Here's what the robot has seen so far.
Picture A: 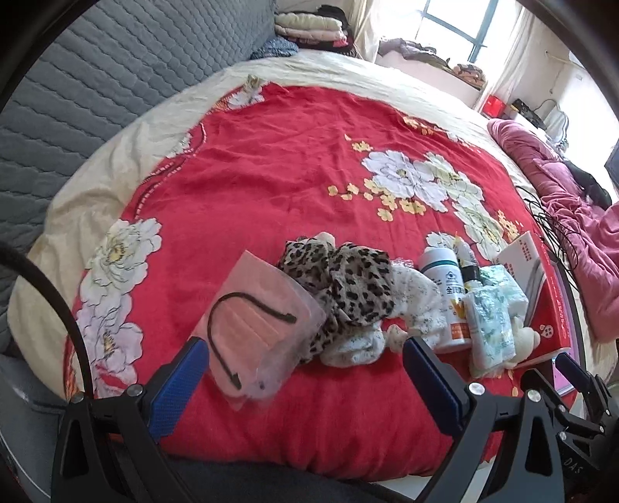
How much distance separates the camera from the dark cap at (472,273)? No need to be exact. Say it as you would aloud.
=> Twenty-three centimetres
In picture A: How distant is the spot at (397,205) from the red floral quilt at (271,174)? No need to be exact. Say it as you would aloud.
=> Eighteen centimetres
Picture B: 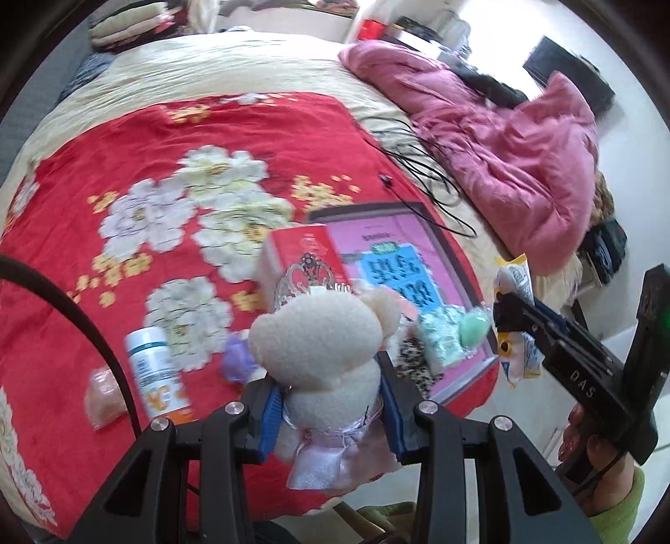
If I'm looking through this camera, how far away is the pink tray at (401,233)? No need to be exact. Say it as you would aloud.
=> Forty-one centimetres
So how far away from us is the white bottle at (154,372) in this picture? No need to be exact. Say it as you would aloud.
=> Nineteen centimetres
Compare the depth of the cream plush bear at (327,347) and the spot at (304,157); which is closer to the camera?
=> The cream plush bear at (327,347)
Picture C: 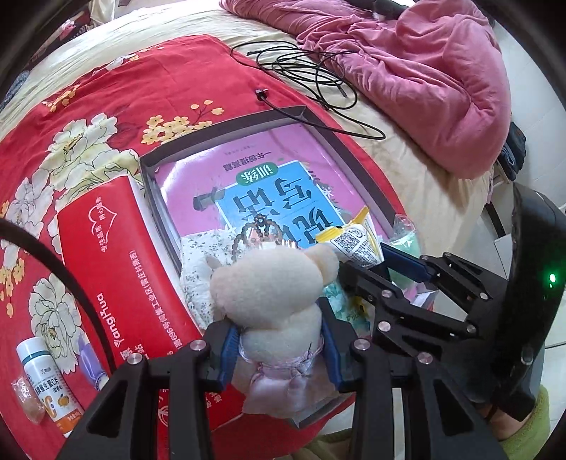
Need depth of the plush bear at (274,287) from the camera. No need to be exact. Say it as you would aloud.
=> Nine centimetres
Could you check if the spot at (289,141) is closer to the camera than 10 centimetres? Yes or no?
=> No
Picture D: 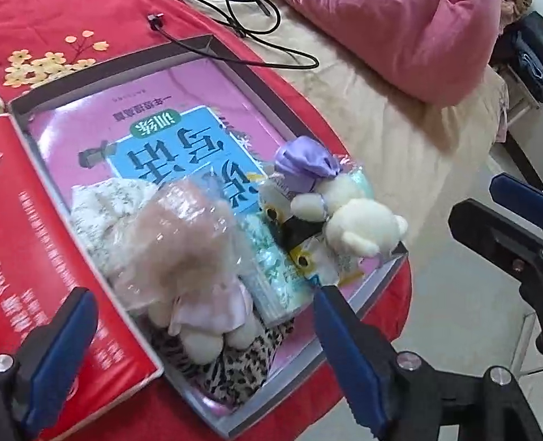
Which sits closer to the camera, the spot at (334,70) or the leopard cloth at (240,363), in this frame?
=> The leopard cloth at (240,363)
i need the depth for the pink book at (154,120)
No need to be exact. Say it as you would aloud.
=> Twenty-nine centimetres
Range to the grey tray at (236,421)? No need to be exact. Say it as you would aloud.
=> Twenty centimetres
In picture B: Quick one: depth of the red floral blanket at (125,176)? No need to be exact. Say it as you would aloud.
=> Thirty centimetres
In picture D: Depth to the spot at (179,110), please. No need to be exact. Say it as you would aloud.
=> Thirty-one centimetres
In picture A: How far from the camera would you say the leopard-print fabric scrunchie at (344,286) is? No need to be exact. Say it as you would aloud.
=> Fifteen centimetres
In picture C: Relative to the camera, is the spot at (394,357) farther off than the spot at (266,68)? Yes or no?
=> No
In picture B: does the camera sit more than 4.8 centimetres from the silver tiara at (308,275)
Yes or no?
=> Yes
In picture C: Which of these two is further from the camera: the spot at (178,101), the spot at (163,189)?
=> The spot at (178,101)
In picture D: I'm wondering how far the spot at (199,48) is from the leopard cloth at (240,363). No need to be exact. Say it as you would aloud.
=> Thirty-one centimetres
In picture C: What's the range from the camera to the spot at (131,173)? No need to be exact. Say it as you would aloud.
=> Twenty centimetres
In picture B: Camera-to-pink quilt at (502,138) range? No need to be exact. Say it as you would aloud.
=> Fifty centimetres
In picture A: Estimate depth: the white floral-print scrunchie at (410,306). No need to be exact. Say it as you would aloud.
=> Sixteen centimetres
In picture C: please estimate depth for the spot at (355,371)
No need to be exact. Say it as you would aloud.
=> Seven centimetres
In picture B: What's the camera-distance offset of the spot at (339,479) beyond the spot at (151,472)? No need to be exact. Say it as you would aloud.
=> Four centimetres
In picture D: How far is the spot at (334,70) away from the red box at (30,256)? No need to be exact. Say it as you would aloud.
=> Forty-four centimetres
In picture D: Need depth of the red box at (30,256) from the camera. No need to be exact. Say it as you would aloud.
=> Fourteen centimetres
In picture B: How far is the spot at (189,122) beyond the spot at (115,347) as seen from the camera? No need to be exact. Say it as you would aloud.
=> Sixteen centimetres
